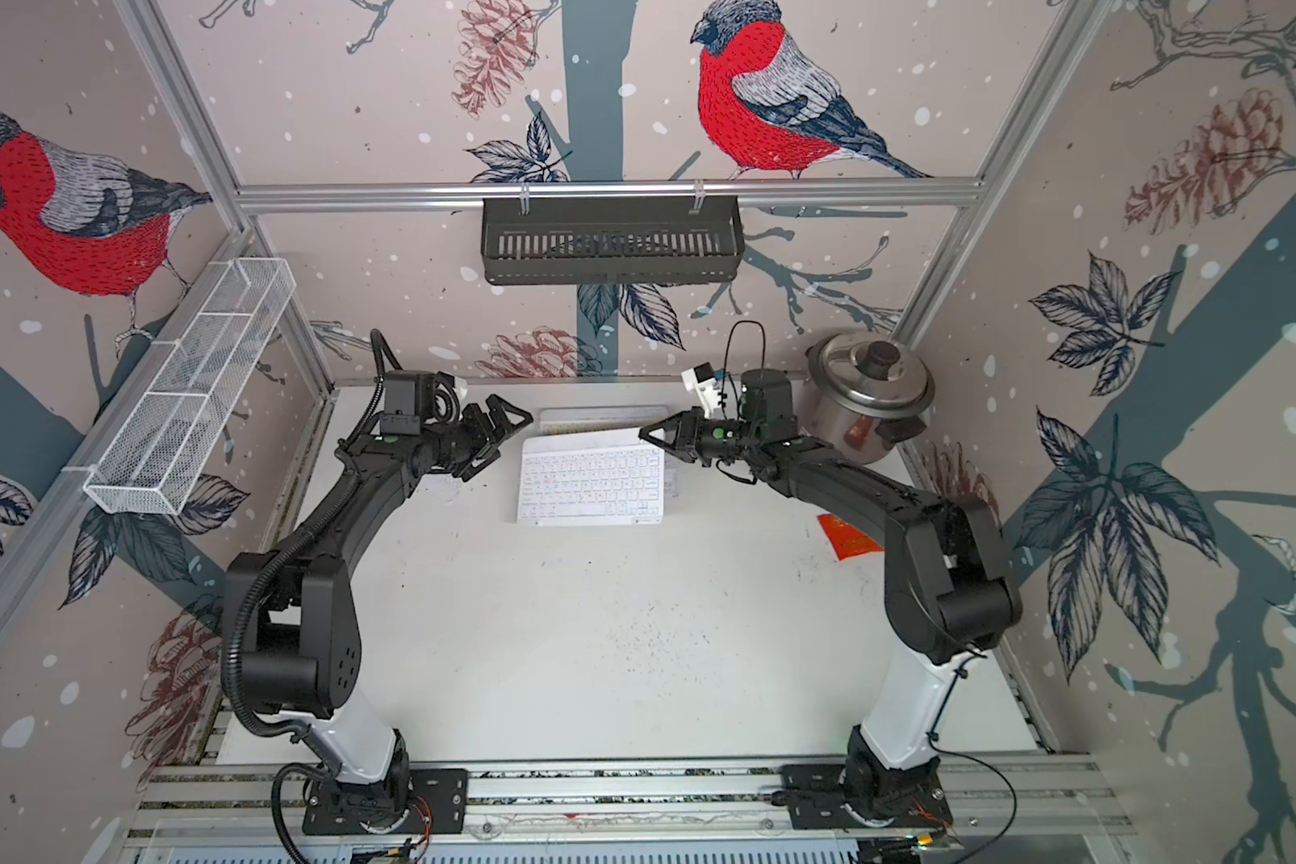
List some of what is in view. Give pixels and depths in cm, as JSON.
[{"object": "black hanging wire basket", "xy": [637, 238], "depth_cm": 107.8}]
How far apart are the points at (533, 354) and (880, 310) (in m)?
0.702
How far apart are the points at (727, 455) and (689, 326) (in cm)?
43.9
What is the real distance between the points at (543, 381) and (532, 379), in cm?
2.5
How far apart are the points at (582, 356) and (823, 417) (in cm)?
48.8
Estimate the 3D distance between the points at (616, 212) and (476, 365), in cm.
46.0
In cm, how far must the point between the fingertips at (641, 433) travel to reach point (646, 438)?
1.8
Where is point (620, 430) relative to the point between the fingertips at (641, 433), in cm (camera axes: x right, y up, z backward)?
-3.1, 0.5, -0.2
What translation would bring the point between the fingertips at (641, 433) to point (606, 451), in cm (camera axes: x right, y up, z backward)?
-5.3, -2.8, -0.9
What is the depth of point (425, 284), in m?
1.096
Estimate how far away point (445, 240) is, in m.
1.035
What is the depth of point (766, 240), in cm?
103.8
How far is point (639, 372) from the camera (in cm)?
126.8
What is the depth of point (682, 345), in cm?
123.3
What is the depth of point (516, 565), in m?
0.969
